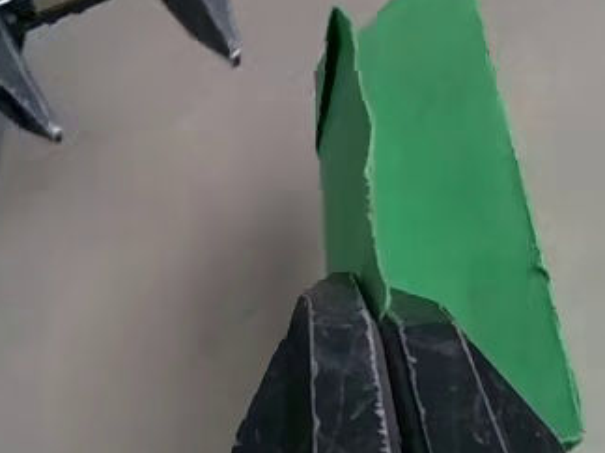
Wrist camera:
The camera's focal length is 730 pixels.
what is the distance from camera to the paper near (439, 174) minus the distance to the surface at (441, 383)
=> 2.3 in
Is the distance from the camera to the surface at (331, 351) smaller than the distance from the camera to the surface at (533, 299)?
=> yes
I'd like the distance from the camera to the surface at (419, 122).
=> 5.3 in
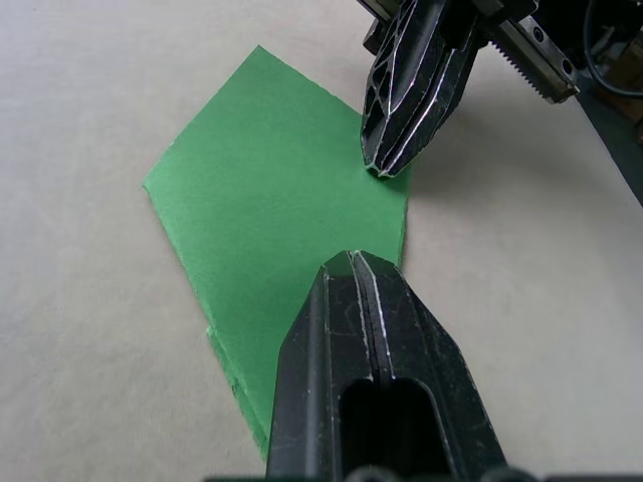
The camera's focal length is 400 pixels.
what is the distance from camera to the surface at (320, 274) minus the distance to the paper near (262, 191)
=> -1.3 in
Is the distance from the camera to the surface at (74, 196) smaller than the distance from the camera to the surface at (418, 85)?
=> yes
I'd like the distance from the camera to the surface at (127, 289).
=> 3.5 in
